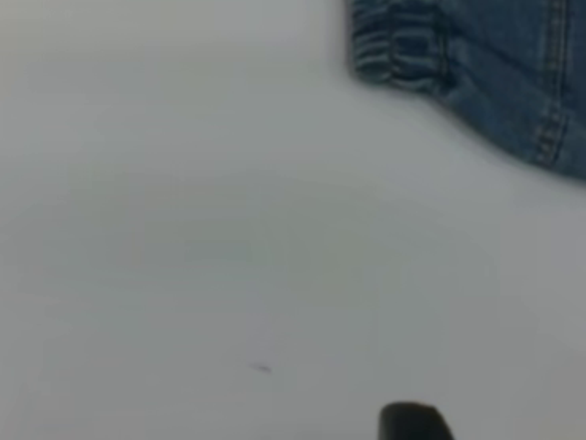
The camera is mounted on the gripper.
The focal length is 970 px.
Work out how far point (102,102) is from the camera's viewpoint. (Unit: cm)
41.2

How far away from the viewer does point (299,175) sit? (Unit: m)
0.415

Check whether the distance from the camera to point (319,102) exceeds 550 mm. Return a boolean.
False

